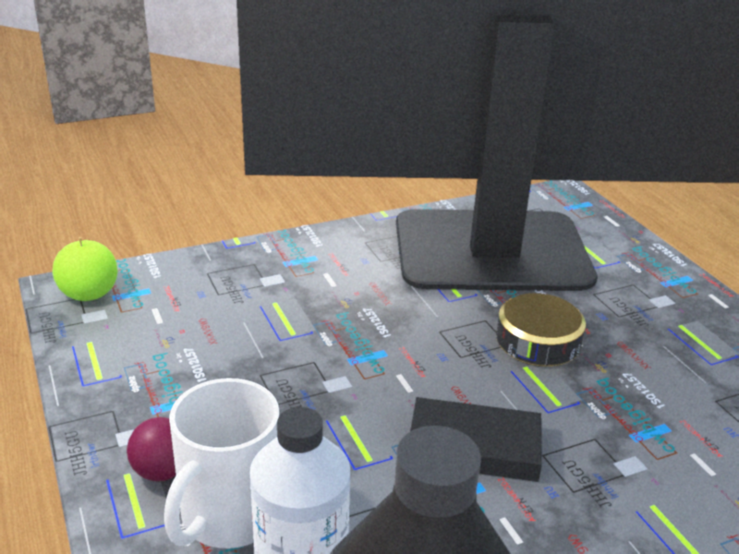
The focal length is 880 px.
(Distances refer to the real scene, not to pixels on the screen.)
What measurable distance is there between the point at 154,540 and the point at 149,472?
2.11 inches

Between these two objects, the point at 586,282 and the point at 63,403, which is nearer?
the point at 63,403

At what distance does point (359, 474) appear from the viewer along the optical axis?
730 mm

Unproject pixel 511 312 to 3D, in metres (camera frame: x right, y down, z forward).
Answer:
(0.141, 0.035, 0.873)

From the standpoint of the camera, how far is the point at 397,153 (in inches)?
37.94

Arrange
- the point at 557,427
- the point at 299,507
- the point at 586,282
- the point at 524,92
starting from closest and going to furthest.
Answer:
the point at 299,507, the point at 557,427, the point at 524,92, the point at 586,282

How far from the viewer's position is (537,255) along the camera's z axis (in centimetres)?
101.6

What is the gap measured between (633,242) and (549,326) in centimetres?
27.3

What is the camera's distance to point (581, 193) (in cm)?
117.4

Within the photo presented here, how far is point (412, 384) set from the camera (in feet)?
2.720

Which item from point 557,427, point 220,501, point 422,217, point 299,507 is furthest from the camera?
point 422,217

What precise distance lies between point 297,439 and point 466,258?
0.486 m

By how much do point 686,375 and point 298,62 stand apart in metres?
0.497

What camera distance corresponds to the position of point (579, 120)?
3.113 ft

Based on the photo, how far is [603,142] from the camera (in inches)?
37.95

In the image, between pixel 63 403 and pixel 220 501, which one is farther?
pixel 63 403

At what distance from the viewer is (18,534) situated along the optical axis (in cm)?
173.6

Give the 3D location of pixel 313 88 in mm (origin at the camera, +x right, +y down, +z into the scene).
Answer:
(-58, -197, 920)

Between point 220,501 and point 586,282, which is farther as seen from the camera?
point 586,282

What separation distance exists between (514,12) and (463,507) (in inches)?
26.73

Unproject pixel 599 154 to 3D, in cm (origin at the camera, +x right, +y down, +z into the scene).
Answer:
(25.3, -13.5, 97.2)

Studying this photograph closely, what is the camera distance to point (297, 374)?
836mm

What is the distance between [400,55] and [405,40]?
1.7cm
